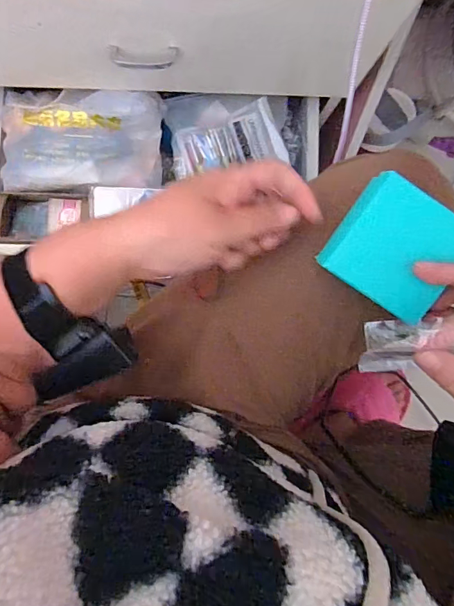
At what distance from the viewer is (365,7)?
0.324 m

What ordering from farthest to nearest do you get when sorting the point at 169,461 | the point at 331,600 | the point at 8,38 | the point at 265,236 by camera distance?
the point at 8,38 → the point at 265,236 → the point at 169,461 → the point at 331,600

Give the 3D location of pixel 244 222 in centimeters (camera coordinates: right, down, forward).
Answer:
(1.1, -5.4, 27.7)

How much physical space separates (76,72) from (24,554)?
0.675 m

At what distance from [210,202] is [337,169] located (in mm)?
149

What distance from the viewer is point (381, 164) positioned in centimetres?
35.2

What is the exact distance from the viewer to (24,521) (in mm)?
143

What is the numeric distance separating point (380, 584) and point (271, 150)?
483 millimetres

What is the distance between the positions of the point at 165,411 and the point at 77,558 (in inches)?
6.16

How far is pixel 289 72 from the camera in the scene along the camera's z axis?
618mm

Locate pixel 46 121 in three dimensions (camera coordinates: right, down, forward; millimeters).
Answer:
(-224, -227, 495)

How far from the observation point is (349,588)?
189mm

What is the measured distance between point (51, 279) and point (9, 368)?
0.065 metres

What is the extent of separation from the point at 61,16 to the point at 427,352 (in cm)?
64.3

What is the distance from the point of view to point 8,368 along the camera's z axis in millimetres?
269

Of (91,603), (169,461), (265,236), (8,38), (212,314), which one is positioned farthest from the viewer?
(8,38)

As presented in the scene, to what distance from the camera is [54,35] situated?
0.579 metres

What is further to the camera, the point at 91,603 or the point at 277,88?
the point at 277,88

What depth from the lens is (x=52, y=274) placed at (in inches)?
10.25

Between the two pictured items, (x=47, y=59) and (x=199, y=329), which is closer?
(x=199, y=329)

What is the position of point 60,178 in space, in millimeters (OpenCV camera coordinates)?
(-217, -163, 527)

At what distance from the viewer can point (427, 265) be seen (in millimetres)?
285

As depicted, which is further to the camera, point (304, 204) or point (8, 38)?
point (8, 38)
